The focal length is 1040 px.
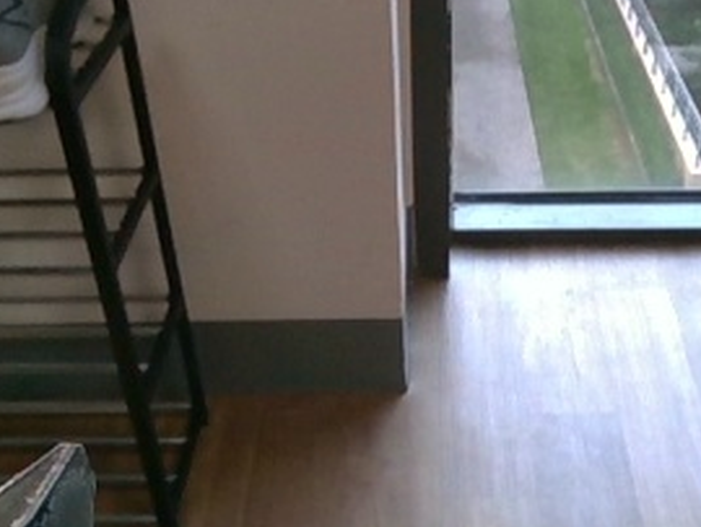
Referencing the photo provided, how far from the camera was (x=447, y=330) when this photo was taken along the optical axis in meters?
1.353

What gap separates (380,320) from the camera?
3.826ft

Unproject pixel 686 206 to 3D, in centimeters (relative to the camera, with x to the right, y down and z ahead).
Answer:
(50.3, -8.5, 150.9)

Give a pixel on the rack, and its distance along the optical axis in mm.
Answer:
(99,214), 894 mm

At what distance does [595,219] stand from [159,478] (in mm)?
757

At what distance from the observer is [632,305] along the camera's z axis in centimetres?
138.2

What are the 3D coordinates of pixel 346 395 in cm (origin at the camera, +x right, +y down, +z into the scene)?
(-0.3, 15.9, 125.5)

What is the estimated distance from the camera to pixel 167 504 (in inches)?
41.73

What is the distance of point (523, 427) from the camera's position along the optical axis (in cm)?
119.9

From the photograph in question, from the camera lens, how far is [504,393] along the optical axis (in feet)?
4.094

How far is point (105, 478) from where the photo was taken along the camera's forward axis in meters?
1.114

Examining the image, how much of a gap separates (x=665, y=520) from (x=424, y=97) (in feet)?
1.905

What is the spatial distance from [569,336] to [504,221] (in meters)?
0.226

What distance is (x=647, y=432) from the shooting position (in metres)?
1.180

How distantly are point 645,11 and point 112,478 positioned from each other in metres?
0.877
